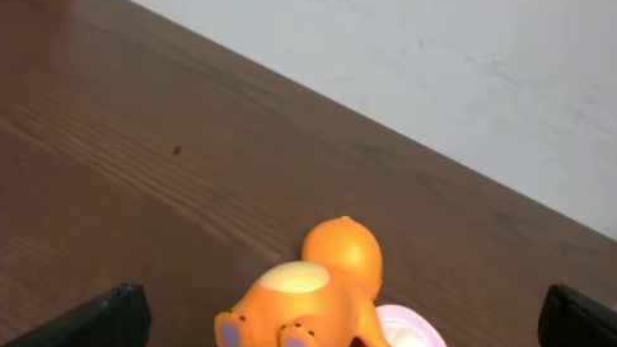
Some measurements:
what is distance of point (47, 20) to the camera
[a] 39.2in
[b] 10.6in
[c] 20.3in

[c]

Which one's further back, point (319, 97) or point (336, 331)?
[a] point (336, 331)
[b] point (319, 97)

[b]

Give me the direct distance from point (47, 20) to point (444, 71).
[a] 38.9in
[b] 75.7in
[c] 20.0in
[d] 147.1in

[c]

Which is closest to the camera between point (168, 224) and point (444, 71)?
[a] point (444, 71)
[b] point (168, 224)

[b]

